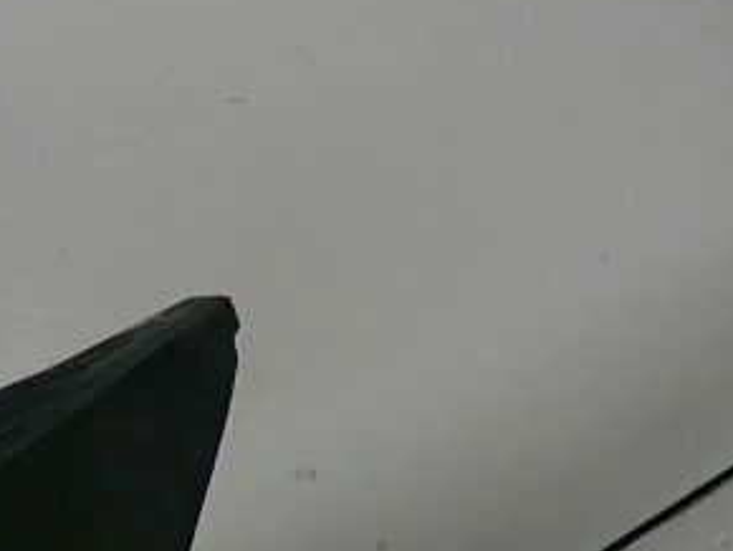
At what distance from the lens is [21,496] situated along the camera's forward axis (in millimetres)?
99

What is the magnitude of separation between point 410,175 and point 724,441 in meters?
0.185

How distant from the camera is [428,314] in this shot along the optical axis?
42.5 centimetres

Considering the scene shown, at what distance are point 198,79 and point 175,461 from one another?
324 mm

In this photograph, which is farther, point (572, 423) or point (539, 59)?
point (539, 59)

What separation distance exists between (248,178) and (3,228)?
9.4cm

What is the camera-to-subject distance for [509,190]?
449 millimetres

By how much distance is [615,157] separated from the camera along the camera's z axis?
466mm

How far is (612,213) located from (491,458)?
0.130m

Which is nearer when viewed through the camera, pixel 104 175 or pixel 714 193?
pixel 104 175

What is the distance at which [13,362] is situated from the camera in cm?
38.9

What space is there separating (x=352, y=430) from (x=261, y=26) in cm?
18.2

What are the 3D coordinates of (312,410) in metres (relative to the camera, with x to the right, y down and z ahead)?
(-0.020, 0.053, 0.404)

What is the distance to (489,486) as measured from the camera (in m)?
0.409

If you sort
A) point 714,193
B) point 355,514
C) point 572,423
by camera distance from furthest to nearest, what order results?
point 714,193 → point 572,423 → point 355,514

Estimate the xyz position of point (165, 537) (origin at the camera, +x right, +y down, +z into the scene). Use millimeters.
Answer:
(-25, 33, 133)

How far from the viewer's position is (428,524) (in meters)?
0.400

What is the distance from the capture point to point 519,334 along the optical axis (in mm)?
430

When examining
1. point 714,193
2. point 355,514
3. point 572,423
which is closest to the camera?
point 355,514

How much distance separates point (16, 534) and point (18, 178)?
333mm

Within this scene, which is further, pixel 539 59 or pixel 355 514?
pixel 539 59

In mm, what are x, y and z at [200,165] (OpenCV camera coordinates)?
(-67, -46, 425)

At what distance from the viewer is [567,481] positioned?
0.416 meters
